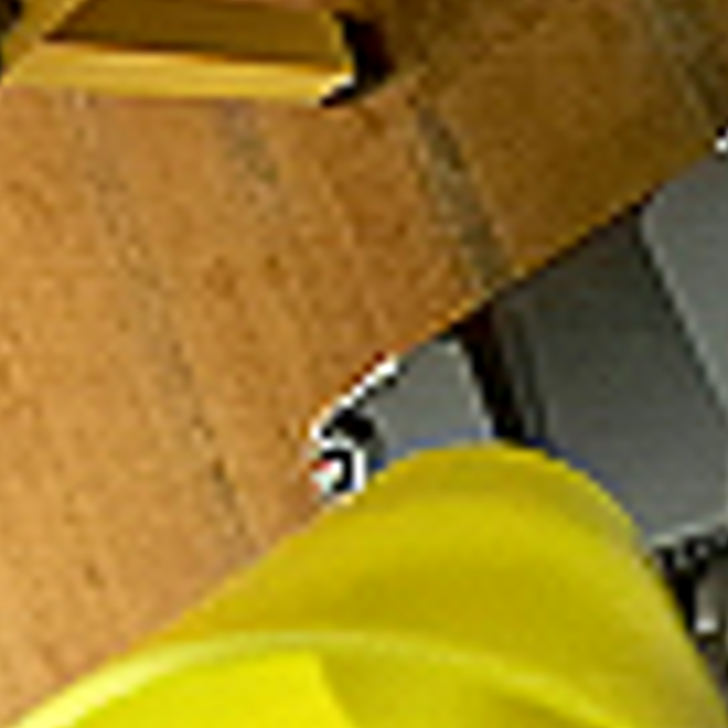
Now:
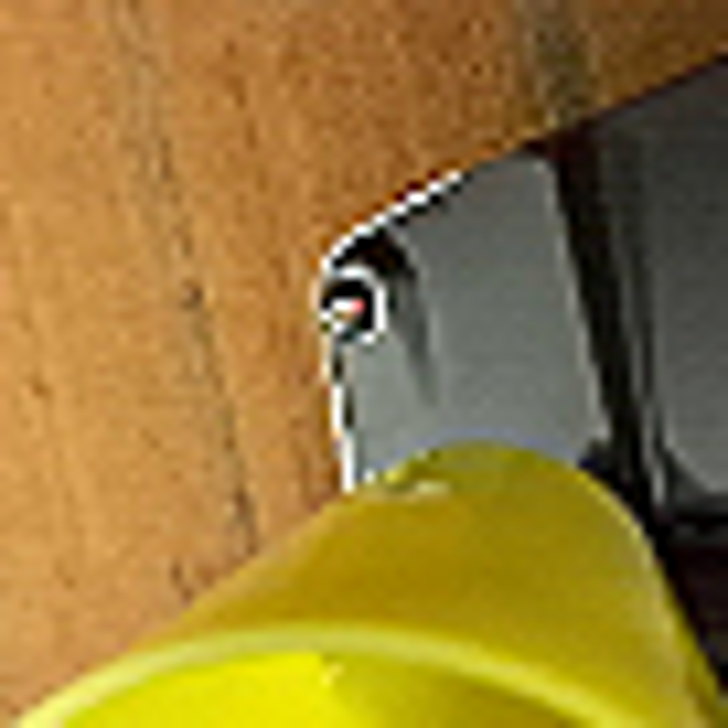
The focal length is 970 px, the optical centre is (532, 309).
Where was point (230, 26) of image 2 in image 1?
[218, 245]
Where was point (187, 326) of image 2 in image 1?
[216, 498]
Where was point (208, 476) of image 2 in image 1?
hidden
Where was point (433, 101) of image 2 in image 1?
[386, 285]
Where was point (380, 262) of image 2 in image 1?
[356, 431]
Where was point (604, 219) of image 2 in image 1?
[508, 377]
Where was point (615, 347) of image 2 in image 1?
hidden
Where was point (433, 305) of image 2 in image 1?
[397, 458]
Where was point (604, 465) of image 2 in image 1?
hidden
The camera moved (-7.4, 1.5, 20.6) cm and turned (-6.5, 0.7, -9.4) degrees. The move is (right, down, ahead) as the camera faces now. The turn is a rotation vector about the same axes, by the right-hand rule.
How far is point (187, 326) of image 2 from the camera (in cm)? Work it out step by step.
In image 1: (216, 498)
Lens distortion: small
Without the rotation = (216, 498) rotated by (6.5, -0.7, 9.4) degrees = (189, 332)
Parallax in y = 332 - 326 = 6 px, too small to triangulate
Estimated depth ~ 123.7 cm
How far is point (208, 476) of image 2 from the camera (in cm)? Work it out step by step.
In image 1: hidden, so can't triangulate
Estimated depth ~ 125.0 cm
